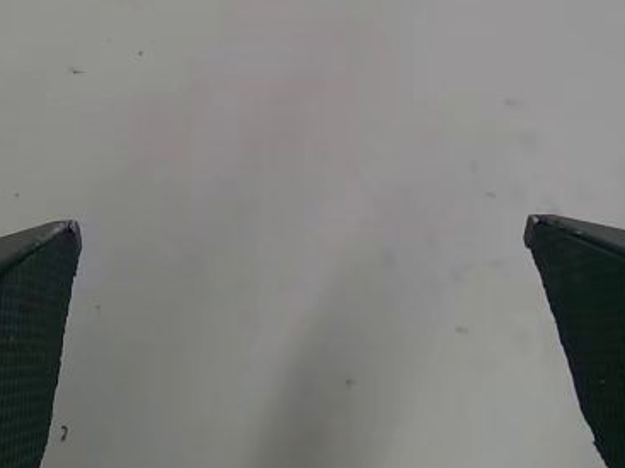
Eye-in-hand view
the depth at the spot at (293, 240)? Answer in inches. Around 7.7 in
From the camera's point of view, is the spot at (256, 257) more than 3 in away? Yes
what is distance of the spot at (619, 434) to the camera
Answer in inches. Around 3.4 in
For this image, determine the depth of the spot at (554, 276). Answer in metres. Around 0.101 m
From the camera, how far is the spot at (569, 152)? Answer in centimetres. Around 23.0 cm
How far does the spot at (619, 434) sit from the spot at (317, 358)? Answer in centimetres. Around 10.3 cm
